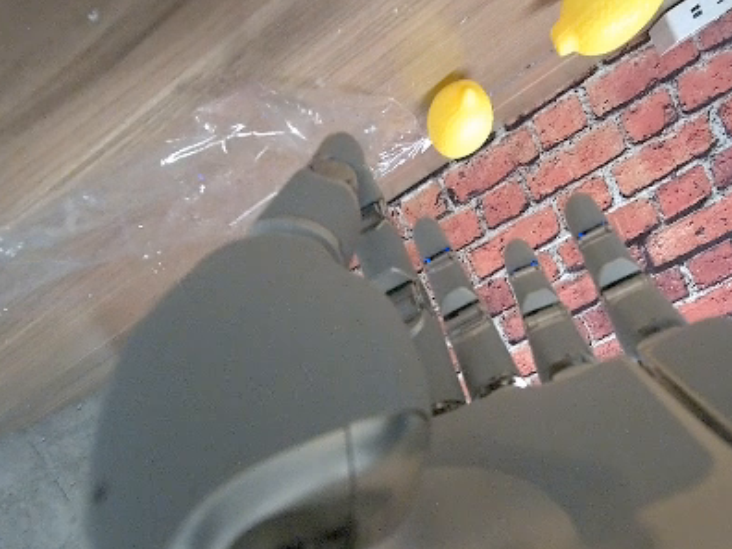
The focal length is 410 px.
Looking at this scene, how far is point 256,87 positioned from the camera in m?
0.228

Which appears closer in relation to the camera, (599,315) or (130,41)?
(130,41)

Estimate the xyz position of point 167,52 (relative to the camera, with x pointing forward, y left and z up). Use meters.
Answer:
(0.178, 0.073, 0.078)

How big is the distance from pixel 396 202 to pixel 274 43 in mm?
610

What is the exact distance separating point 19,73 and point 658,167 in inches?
31.79

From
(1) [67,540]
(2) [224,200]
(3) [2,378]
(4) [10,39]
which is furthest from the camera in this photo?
(1) [67,540]

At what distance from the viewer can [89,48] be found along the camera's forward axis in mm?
160

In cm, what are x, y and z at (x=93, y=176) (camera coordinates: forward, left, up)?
(23.2, 12.9, 4.3)

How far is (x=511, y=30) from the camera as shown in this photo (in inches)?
12.91

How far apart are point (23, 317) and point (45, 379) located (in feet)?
1.028

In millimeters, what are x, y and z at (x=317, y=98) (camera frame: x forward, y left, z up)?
(272, 28, 101)

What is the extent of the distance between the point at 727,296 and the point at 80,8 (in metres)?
0.906

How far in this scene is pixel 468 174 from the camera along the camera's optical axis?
754mm

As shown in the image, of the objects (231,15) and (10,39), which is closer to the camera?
(10,39)

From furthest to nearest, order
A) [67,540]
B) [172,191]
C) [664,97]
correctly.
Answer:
[67,540]
[664,97]
[172,191]

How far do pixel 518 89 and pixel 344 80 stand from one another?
36.0 centimetres

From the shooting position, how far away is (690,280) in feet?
2.163

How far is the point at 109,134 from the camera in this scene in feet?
0.683

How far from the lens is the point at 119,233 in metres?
0.311

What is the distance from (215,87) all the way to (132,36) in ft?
0.166

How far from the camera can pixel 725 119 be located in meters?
0.611

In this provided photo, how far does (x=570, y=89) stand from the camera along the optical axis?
0.682 metres

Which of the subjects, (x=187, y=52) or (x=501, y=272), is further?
(x=501, y=272)
